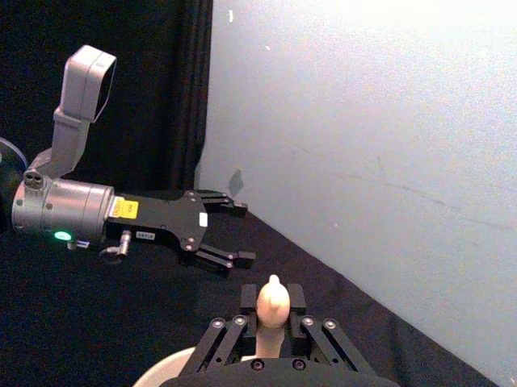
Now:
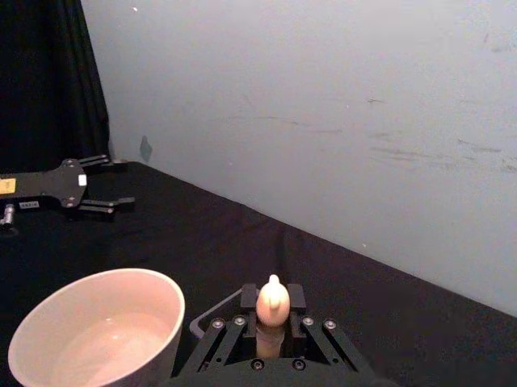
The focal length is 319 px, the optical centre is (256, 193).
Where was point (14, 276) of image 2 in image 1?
[97, 300]
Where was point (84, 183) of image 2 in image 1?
[205, 224]
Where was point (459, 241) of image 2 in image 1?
out of view
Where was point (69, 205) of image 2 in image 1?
[188, 247]
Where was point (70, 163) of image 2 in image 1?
[192, 196]
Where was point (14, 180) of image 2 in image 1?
[137, 204]
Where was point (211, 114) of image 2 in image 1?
[326, 167]
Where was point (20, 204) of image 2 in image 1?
[137, 233]
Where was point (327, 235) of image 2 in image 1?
[451, 344]
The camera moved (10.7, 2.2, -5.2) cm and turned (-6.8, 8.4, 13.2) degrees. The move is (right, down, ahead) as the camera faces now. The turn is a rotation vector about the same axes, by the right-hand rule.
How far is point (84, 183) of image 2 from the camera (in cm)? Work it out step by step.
Match in image 1: (205, 224)
Lens distortion: small
Corrected for the turn = (205, 224) rotated by (6.8, -8.4, -13.2) degrees = (161, 203)
Disparity in x = 161 - 84 = 77 px
Pixels from centre = 161 - 256 = -95 px
Depth = (focal length * move right - pixels from centre * move ahead) / disparity = (319 * 10.7 - (-95) * (-5.2)) / 77 = (3413.3 - 494) / 77 = 2919.3 / 77 = 37.9 cm
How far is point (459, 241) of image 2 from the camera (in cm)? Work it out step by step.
Match in image 1: out of view, so can't triangulate
Depth: about 37.8 cm
